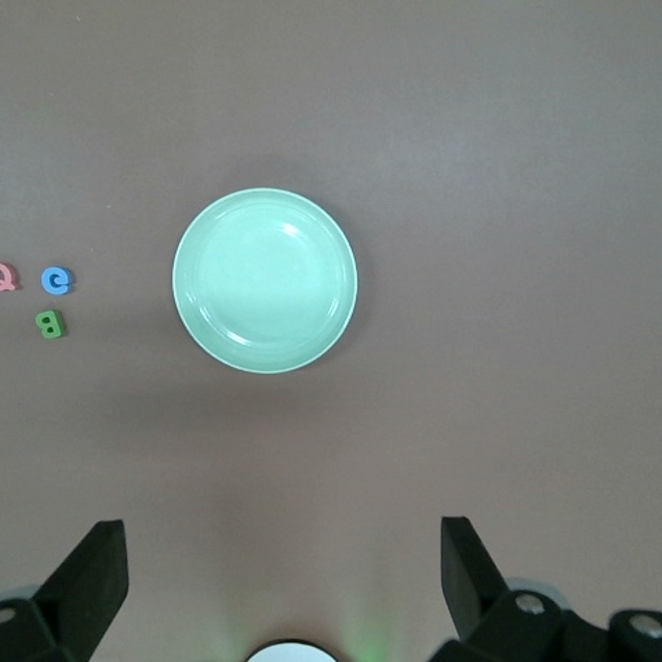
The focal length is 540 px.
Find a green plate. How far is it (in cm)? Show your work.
Location: (265, 282)
Edges: (264, 189), (264, 373)
Size in the image = 373 - 189 = 184 px
Physical size ≈ 19.7 cm
Distance from the camera = focal length * physical size / size in the image = 540 * 19.7 / 184 = 57.8 cm
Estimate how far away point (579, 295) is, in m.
0.58
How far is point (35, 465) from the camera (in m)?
0.65
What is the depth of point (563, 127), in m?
0.55
